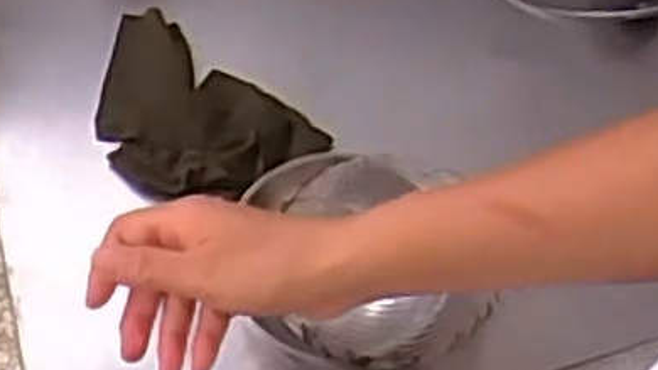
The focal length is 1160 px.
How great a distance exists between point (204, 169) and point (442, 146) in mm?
183

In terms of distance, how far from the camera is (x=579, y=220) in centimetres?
53.6

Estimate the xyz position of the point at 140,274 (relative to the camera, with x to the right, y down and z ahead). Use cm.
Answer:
(-9.0, 4.2, 56.3)

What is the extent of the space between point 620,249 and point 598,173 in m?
0.037

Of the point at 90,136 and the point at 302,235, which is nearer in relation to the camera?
the point at 302,235

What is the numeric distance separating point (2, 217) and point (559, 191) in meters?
0.434

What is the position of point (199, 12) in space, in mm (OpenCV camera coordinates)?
(-101, -135, 908)

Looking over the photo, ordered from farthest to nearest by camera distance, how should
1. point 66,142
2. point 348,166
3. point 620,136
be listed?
point 66,142 > point 348,166 > point 620,136

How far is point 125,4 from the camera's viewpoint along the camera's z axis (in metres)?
0.925

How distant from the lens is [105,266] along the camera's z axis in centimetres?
56.1

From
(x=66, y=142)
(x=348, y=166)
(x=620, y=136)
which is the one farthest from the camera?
(x=66, y=142)

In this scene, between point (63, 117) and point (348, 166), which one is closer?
point (348, 166)

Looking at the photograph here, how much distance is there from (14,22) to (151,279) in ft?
1.740

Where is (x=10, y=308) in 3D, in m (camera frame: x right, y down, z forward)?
(-0.211, 0.081, 0.785)

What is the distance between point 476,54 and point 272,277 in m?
0.402

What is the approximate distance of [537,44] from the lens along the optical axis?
2.953 ft

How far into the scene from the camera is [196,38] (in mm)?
896

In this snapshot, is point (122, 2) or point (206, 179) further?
point (122, 2)

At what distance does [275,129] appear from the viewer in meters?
0.842

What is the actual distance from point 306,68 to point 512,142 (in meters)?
0.168

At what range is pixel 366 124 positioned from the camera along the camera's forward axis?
875mm

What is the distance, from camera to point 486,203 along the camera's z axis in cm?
54.4

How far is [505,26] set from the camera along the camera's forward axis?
2.985 feet
